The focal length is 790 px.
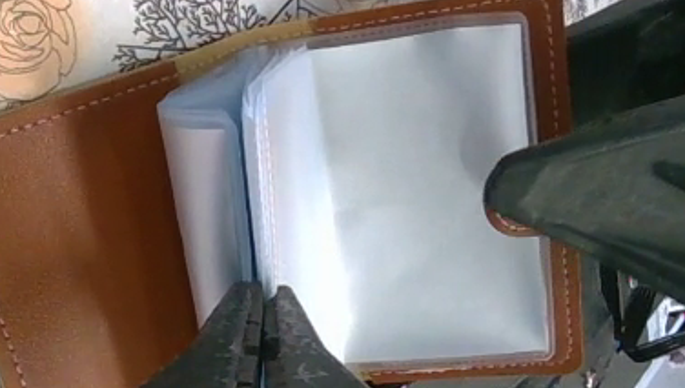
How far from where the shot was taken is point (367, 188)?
7.27 inches

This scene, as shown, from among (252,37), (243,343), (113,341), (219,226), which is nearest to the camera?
(243,343)

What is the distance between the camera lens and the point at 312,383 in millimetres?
94

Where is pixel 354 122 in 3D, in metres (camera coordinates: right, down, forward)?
(0.002, -0.016, 0.181)

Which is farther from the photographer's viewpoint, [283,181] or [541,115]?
[541,115]

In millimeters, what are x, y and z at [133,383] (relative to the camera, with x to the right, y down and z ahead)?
(-47, 42, 171)

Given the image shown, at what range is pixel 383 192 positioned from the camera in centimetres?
18.5

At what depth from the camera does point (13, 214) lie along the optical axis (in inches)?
5.74

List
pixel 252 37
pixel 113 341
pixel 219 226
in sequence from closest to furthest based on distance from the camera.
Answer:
pixel 219 226 < pixel 113 341 < pixel 252 37

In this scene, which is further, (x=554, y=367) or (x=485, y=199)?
(x=554, y=367)

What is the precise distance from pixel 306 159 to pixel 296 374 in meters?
0.079

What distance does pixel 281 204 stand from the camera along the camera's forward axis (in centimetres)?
15.0

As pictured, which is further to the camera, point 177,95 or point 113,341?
point 113,341

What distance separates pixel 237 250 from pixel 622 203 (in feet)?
0.273

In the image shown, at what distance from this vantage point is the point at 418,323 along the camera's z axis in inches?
7.60

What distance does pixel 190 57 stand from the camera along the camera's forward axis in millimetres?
177

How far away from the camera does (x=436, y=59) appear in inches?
7.09

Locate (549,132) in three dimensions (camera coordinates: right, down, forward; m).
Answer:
(0.047, -0.014, 0.187)

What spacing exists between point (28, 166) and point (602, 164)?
0.115 meters

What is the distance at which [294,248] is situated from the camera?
0.514ft

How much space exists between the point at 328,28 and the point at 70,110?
0.062 m

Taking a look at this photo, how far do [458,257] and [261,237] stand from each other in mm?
65

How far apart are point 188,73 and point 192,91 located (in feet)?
0.108
